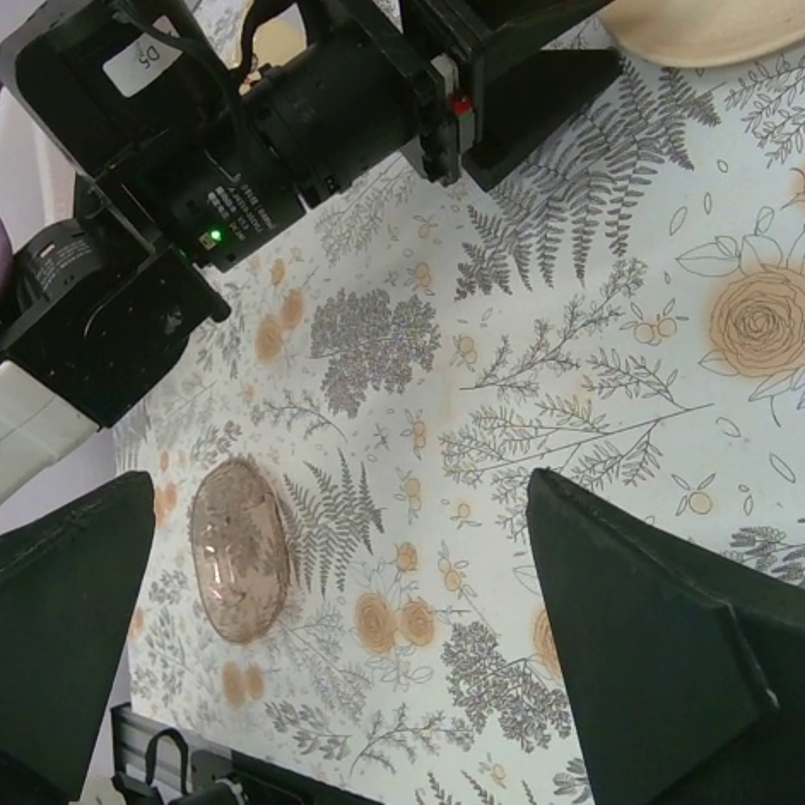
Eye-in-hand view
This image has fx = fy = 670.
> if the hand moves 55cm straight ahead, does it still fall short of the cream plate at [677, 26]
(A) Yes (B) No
(B)
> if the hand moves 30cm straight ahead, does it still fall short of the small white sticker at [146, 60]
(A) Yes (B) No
(B)
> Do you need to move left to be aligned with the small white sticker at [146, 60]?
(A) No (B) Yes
(B)
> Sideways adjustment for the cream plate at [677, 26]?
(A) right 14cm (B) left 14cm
(A)
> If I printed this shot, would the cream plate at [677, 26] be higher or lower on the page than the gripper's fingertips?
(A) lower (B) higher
(B)
